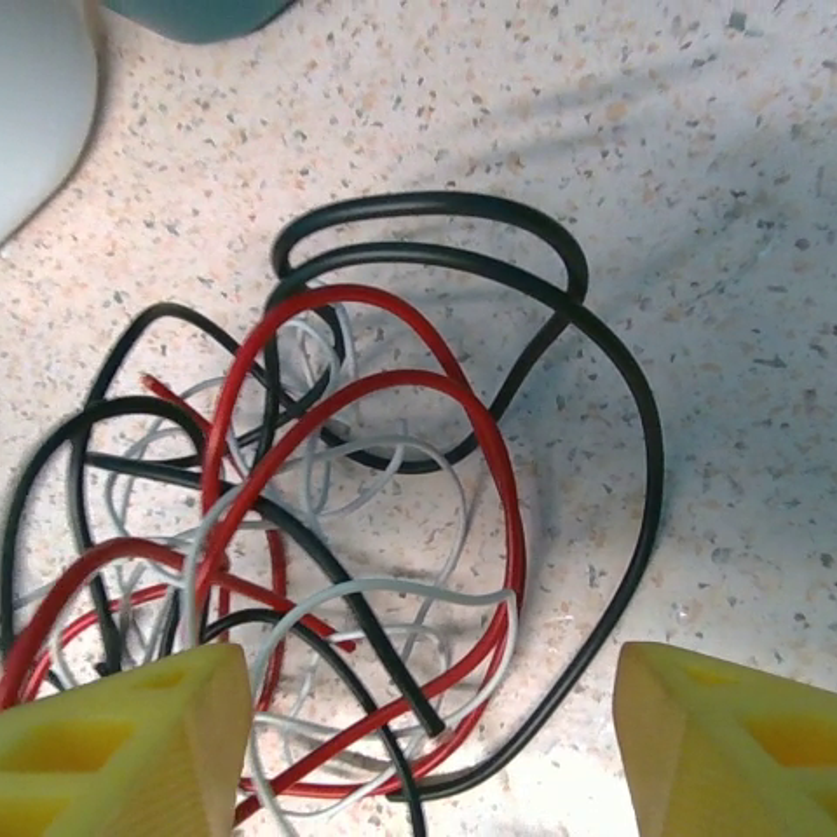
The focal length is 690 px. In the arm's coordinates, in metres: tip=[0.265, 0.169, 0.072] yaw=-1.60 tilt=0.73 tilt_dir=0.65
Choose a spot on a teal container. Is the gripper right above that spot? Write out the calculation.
Teal container: pixel (192, 30)
Going straight down, the gripper lands at: (570, 607)
Offset right in the image: about -0.093 m
Offset up in the image: about 0.151 m
Image right, in the arm's axes = (cos(yaw), sin(yaw)) = (cos(-1.60), sin(-1.60)) = (-0.029, -1.000)
Image up, in the arm's axes = (-sin(yaw), cos(yaw)) = (1.000, -0.029)
Move = offset right * image right + offset up * image up = -0.093 * (-0.029, -1.000) + 0.151 * (1.000, -0.029) = (0.154, 0.089) m
New position = tip + move = (0.265, 0.169) + (0.154, 0.089) = (0.419, 0.258) m
Length of the move = sqrt(0.154^2 + 0.089^2) = 0.178 m
Lined up (within 0.02 m)? 0.178 >= 0.02, so no
